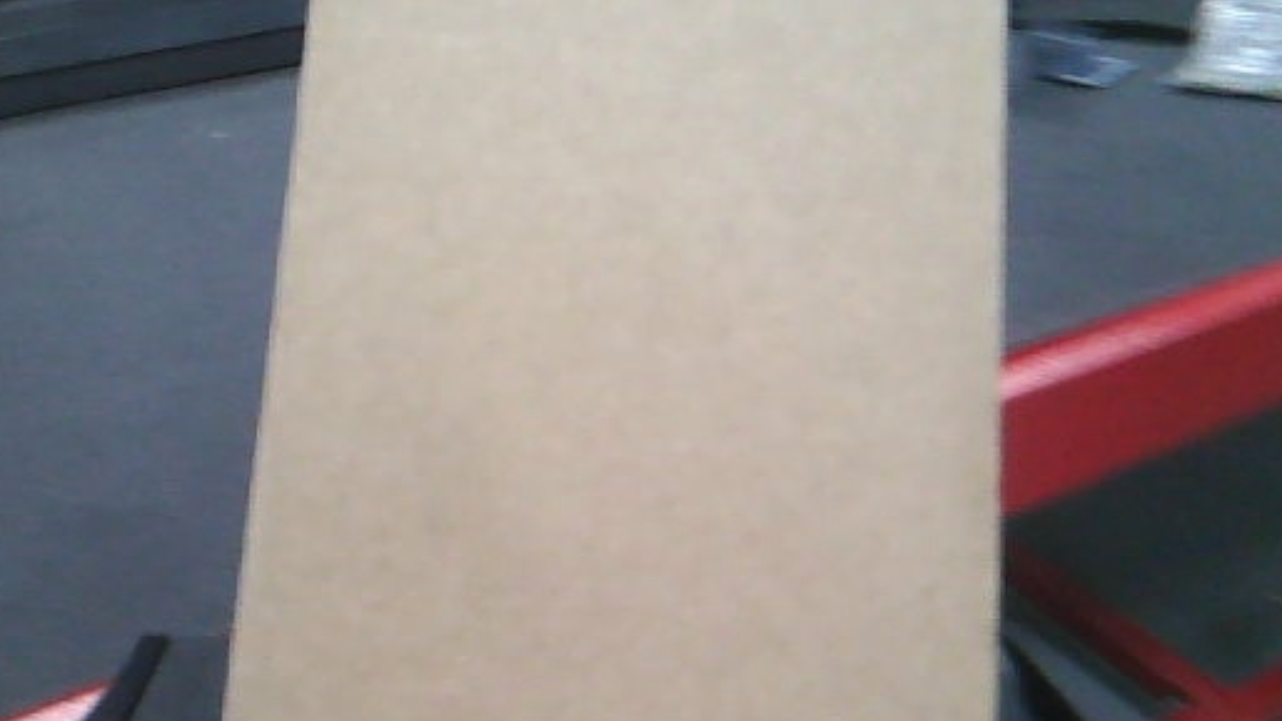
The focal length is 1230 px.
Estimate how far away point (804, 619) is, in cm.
7.5
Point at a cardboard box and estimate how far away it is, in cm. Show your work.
Location: (624, 417)
Opposite edges: (264, 413), (999, 420)
Apparent span = sqrt((999 - 264)^2 + (420 - 413)^2) = 735 px
Physical span: about 4.7 cm
Depth = focal length * physical span / apparent span = 1230 * 4.7 / 735 = 7.9 cm
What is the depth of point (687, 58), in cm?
8.1
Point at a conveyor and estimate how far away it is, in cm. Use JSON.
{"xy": [13, 315], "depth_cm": 80.0}
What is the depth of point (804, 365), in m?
0.078
